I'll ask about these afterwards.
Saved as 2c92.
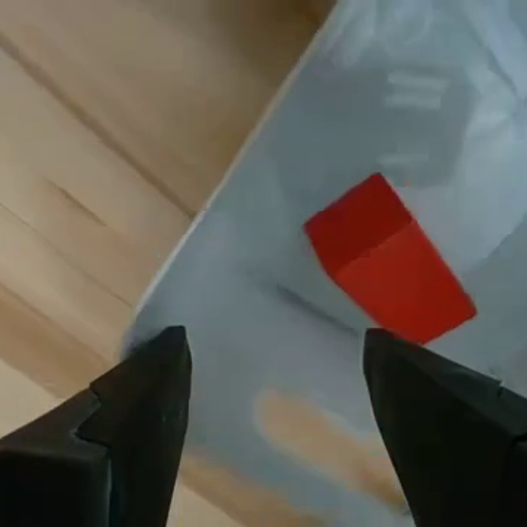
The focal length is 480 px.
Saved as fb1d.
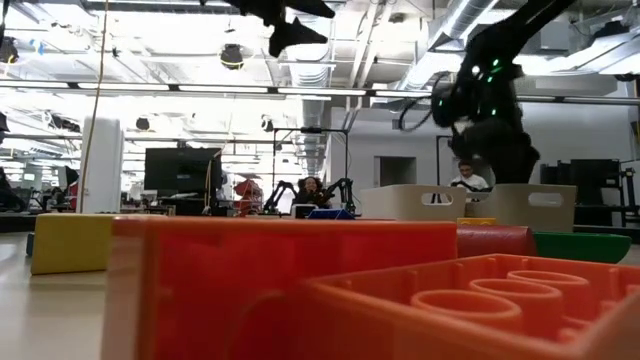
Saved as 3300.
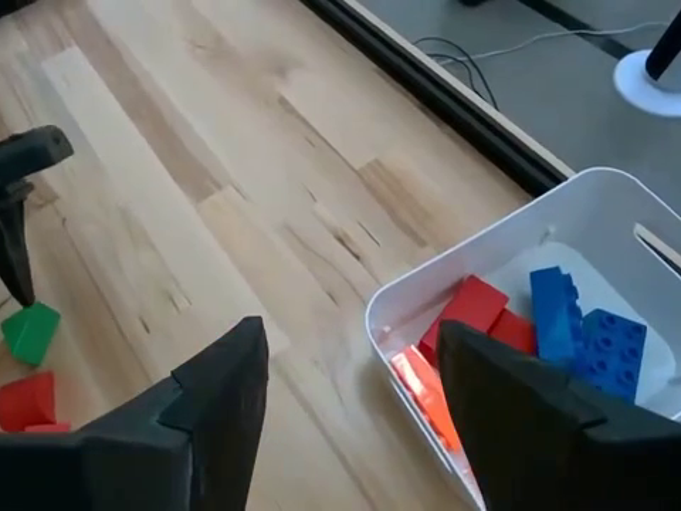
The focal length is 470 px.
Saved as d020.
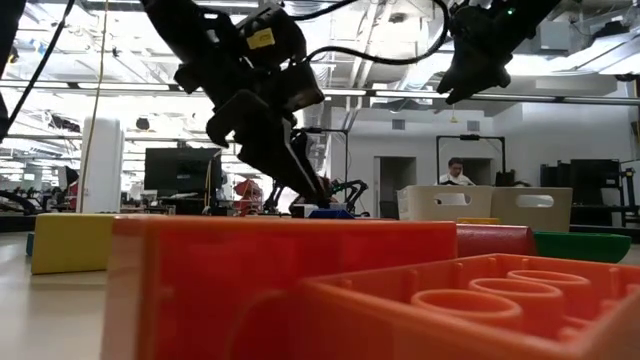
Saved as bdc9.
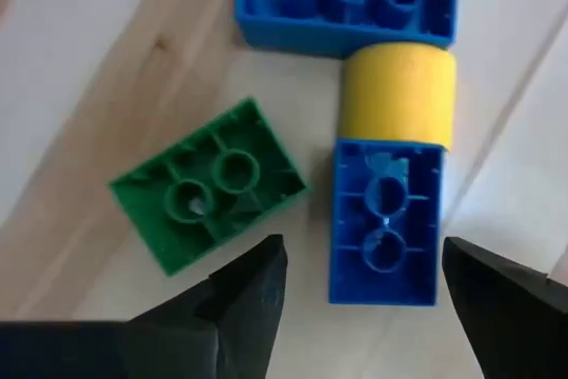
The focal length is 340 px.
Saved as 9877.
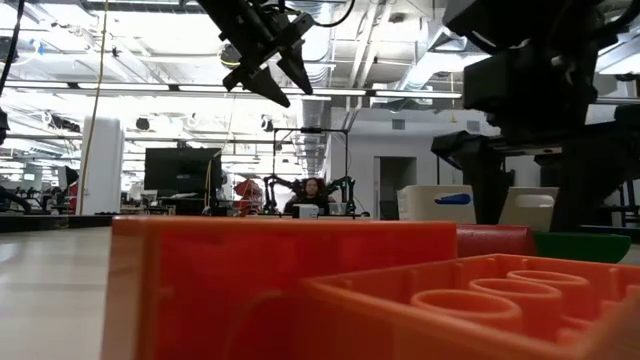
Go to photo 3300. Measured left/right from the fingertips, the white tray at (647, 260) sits 203 millimetres right.
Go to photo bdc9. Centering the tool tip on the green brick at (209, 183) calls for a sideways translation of 48 millimetres left.
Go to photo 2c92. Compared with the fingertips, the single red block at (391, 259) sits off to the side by 33 millimetres right.
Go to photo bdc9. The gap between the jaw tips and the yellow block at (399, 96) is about 48 millimetres.
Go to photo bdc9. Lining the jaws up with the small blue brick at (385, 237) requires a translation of 4 millimetres right and 8 millimetres up.
